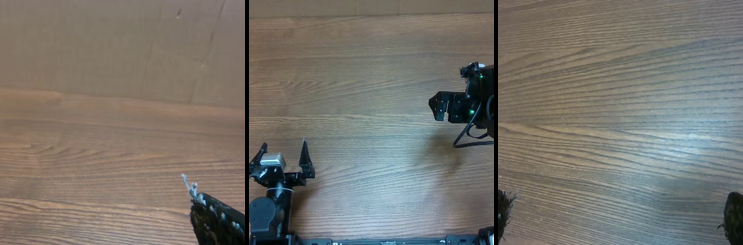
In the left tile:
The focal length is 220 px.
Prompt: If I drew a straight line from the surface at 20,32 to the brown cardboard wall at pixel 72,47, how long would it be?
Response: Approximately 13.4 centimeters.

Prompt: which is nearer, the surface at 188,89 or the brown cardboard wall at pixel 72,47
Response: The brown cardboard wall at pixel 72,47.

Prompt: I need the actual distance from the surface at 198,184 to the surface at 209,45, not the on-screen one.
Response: Approximately 38.9 centimeters.

